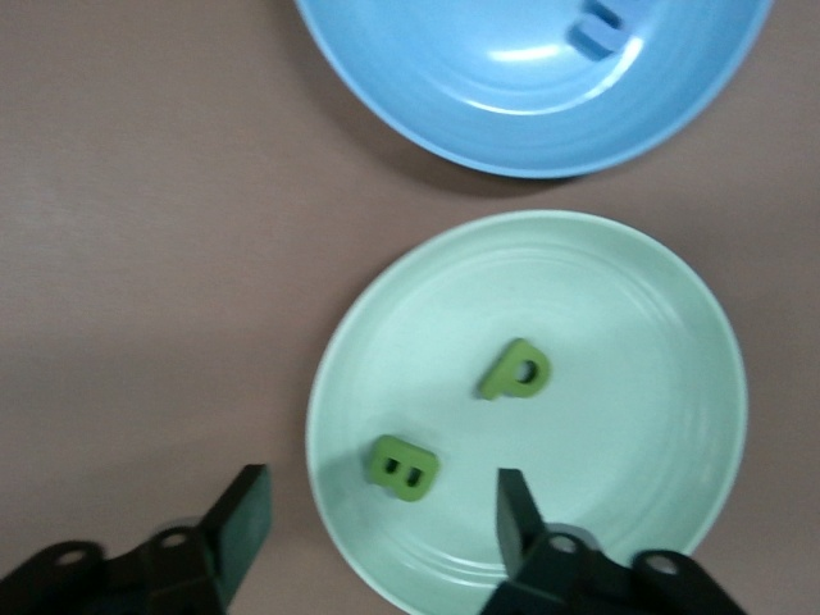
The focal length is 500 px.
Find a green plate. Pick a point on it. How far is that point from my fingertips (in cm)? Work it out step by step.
Where the fingertips would meet: at (382, 500), depth: about 16.4 cm
Green plate: at (629, 383), depth: about 23.9 cm
Ahead = object depth - fingertip depth = 23.9 - 16.4 = 7.5 cm
Right of the fingertips: about 11.5 cm
Down from the fingertips: about -2.8 cm
Straight-line distance = sqrt(ahead^2 + right^2 + down^2) = sqrt(7.5^2 + 11.5^2 + (-2.8)^2) = 14.0 cm
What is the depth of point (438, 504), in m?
0.240
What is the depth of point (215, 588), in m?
0.088
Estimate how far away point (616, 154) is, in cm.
20.0
